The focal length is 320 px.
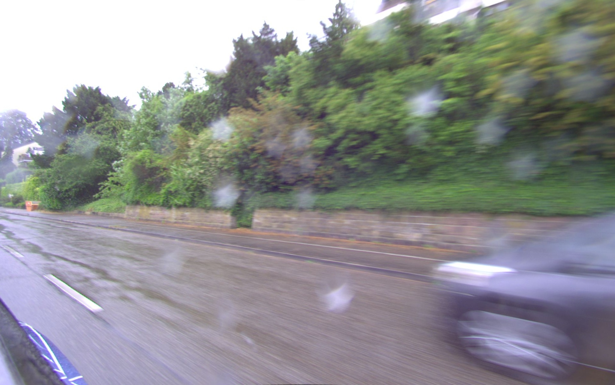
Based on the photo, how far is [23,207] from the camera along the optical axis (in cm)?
4732

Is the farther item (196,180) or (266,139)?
(196,180)

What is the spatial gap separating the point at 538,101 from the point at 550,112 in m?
0.35

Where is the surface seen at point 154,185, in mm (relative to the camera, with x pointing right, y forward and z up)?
(-9255, 20002, 337)

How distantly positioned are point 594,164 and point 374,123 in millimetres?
4996

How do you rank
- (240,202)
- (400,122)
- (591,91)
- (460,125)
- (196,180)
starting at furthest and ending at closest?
1. (196,180)
2. (240,202)
3. (400,122)
4. (460,125)
5. (591,91)

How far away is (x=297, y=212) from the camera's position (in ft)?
38.3

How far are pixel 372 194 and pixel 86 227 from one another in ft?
51.9

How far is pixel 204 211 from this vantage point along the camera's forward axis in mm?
15749

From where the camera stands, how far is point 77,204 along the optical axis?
30.9m

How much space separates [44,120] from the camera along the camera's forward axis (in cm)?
3331

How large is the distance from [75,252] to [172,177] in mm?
10160

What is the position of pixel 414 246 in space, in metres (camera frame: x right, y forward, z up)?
(3.08, 8.79, -1.48)

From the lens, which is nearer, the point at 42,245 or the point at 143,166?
the point at 42,245

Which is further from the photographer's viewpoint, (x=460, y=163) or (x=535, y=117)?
(x=460, y=163)

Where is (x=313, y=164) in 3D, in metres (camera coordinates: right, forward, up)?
(0.38, 12.00, 0.97)

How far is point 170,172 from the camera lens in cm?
1862

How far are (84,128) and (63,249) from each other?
104ft

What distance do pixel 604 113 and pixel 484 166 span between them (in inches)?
101

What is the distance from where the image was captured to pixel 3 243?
1094 cm

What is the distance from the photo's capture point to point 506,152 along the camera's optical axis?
26.4 ft

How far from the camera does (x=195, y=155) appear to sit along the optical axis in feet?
50.3

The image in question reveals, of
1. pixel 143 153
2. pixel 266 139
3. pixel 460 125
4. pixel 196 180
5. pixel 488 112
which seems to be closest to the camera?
pixel 488 112
